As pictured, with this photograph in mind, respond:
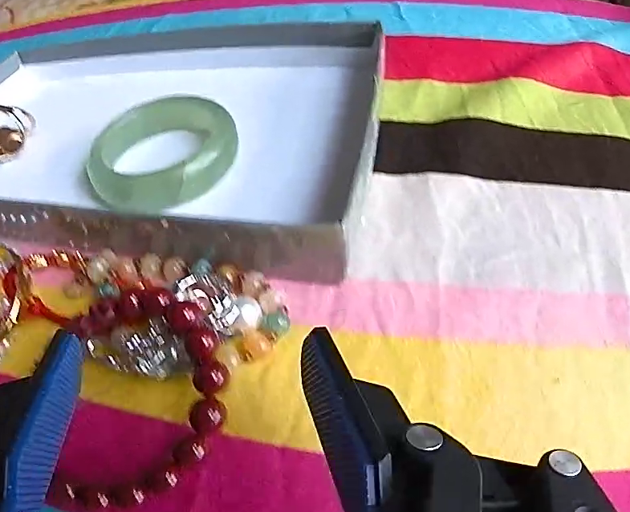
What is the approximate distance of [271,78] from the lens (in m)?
0.291

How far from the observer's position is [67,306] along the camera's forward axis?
0.189m

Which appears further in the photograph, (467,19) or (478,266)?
(467,19)

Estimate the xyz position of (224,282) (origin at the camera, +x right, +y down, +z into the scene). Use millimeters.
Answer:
(-33, 10, 179)

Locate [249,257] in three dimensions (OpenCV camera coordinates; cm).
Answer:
(-2.4, 0.0, 18.3)

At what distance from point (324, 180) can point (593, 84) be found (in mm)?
197

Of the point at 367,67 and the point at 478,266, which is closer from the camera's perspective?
the point at 478,266

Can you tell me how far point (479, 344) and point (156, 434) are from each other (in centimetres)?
11.4

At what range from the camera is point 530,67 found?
0.908 ft

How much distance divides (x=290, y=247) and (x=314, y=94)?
0.133m

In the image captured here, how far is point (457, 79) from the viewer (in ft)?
0.915

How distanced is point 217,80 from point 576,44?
0.848 feet

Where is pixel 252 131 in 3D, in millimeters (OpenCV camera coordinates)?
(-32, -66, 257)

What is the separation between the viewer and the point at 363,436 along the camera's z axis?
84 millimetres

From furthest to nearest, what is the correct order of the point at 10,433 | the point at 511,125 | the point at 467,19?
the point at 467,19 → the point at 511,125 → the point at 10,433

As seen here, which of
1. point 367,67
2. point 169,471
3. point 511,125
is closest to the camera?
point 169,471

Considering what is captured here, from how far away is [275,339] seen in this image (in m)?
0.172

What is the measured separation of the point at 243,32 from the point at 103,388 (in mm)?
231

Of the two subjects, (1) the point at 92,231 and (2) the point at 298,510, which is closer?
(2) the point at 298,510

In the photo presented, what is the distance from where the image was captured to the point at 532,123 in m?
0.244

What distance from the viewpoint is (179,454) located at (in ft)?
0.448

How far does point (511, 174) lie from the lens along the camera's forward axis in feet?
0.721

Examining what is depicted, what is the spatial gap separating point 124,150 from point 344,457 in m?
0.216
